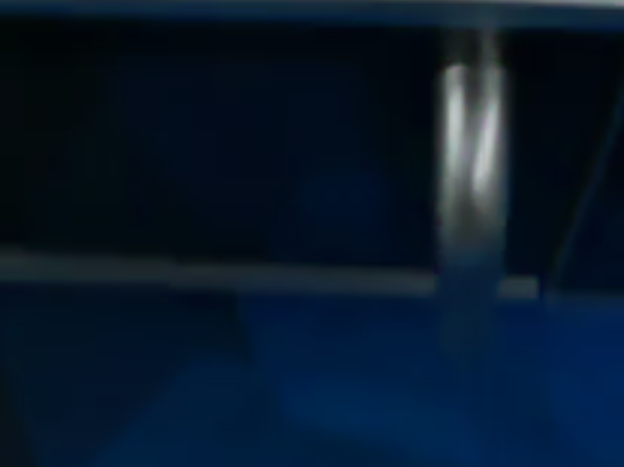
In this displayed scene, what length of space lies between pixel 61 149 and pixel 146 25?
8.9 centimetres

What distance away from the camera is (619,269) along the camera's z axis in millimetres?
384

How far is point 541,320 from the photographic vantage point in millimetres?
454

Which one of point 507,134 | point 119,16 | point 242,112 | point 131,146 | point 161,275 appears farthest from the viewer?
point 161,275

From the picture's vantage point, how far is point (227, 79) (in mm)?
242

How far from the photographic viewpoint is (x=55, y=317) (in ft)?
1.550

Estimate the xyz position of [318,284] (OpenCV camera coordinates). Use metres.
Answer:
(0.002, 0.017, 0.449)

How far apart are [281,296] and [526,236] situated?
135mm

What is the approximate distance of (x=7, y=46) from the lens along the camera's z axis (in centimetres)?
23.3

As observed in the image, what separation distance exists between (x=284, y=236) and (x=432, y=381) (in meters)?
0.100

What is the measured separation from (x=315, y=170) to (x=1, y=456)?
0.689 feet

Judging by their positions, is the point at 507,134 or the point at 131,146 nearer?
the point at 507,134

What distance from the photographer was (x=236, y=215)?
1.171ft

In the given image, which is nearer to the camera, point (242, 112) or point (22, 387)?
point (242, 112)

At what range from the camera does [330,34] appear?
0.703ft

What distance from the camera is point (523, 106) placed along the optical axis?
0.804 feet

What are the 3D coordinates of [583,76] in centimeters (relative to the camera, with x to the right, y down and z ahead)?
(4.6, -2.7, 22.9)

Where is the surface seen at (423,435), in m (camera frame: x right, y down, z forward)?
(0.037, 0.067, 0.450)

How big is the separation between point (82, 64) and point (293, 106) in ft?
0.134

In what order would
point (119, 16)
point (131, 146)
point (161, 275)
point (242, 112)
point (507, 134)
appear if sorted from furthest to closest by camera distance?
point (161, 275) > point (131, 146) > point (242, 112) > point (507, 134) > point (119, 16)

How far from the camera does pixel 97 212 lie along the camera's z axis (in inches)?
14.44

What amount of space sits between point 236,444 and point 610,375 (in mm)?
126

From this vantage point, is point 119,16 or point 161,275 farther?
point 161,275
